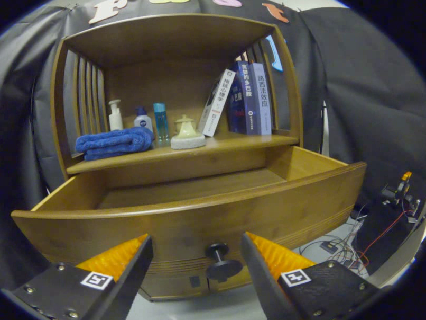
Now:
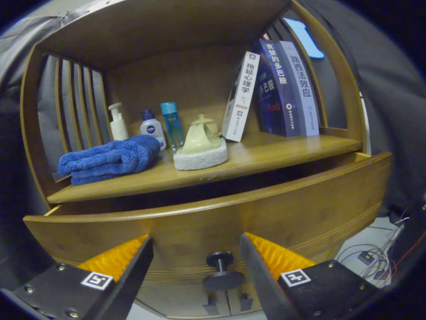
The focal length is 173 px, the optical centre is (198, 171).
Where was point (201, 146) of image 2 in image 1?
[189, 135]
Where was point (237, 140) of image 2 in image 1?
[210, 135]
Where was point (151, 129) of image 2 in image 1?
[143, 123]
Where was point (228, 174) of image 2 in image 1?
[207, 151]
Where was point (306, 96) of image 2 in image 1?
[264, 106]
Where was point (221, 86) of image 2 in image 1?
[201, 93]
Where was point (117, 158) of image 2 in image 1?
[129, 140]
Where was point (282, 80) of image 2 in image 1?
[248, 94]
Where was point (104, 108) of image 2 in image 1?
[103, 102]
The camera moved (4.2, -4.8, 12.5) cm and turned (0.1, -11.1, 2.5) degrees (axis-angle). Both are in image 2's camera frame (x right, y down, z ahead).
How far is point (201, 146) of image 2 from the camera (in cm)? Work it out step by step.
Same point in image 1: (189, 135)
Lens distortion: too large to triangulate
Estimated depth: about 21.3 cm
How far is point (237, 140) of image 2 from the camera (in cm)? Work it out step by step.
Same point in image 1: (210, 135)
Lens distortion: too large to triangulate
Estimated depth: about 36.1 cm
